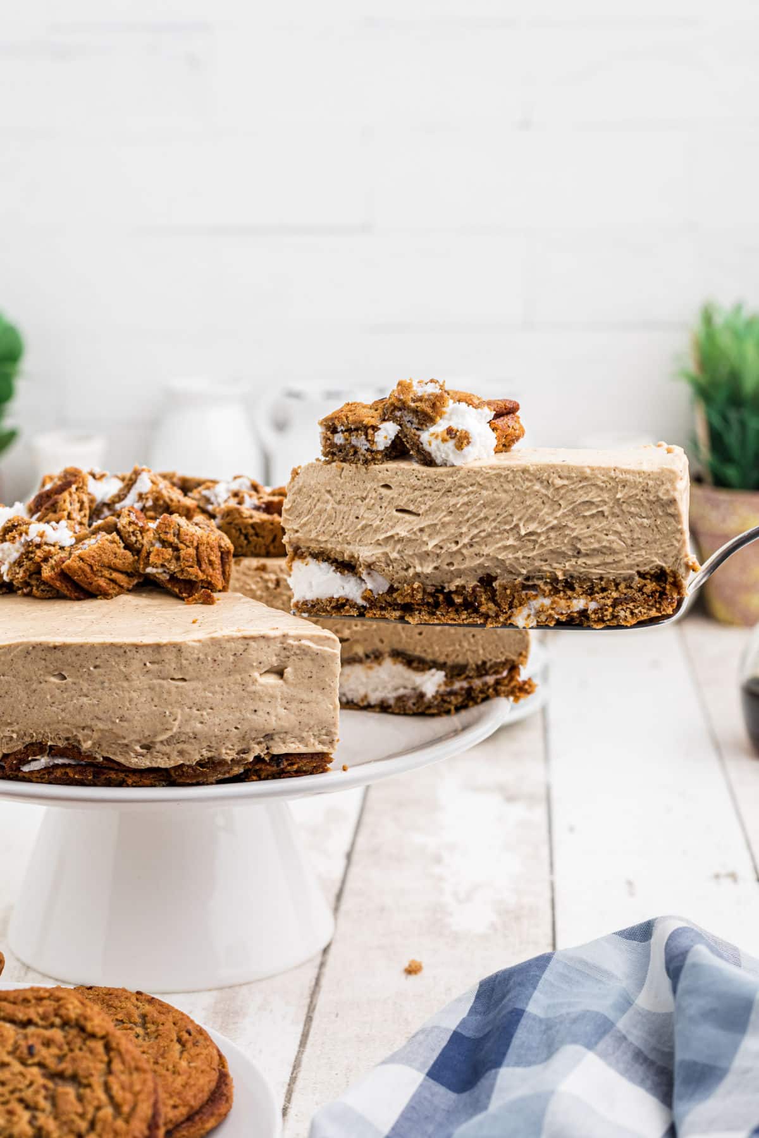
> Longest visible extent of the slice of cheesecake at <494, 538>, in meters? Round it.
I'd guess 0.11 m.
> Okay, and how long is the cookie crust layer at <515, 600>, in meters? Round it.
Around 0.10 m, longest side.
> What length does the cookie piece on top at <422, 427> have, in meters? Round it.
Around 0.05 m, longest side.
